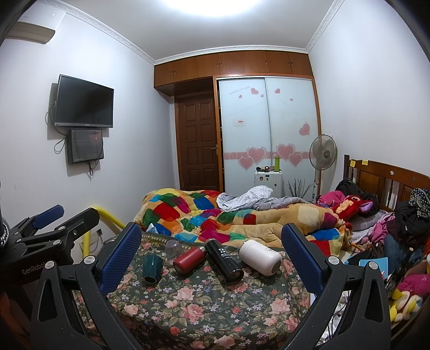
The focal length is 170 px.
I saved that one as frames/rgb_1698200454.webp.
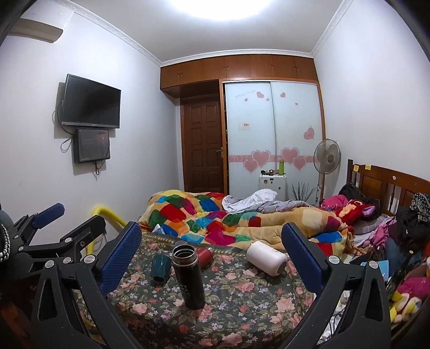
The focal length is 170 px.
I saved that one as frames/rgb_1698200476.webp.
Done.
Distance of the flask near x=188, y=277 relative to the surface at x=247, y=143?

Straight line: 219.6 cm.

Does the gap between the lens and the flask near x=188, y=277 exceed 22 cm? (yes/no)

Yes.

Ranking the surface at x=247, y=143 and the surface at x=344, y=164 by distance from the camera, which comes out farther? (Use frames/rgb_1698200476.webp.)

The surface at x=247, y=143 lies farther out.

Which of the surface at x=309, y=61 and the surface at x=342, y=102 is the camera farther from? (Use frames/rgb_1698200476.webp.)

The surface at x=309, y=61 is the farther one.

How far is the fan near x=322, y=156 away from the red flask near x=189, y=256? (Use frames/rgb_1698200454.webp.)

approx 181.6 cm

